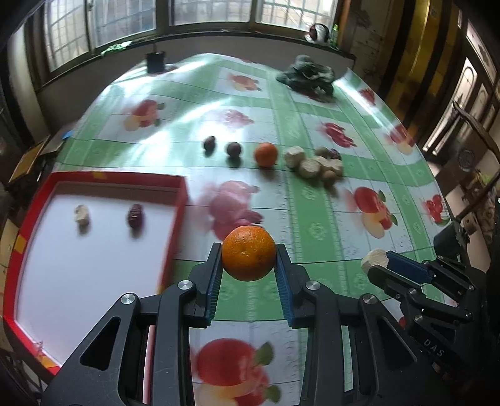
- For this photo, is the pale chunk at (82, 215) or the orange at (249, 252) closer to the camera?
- The orange is closest.
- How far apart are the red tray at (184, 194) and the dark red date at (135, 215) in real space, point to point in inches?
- I'd say 2.5 in.
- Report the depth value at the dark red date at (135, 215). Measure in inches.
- About 7.4 in.
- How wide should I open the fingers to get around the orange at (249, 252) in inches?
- That'd be about 1.2 in.
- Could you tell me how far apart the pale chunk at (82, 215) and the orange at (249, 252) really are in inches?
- That's roughly 8.7 in.
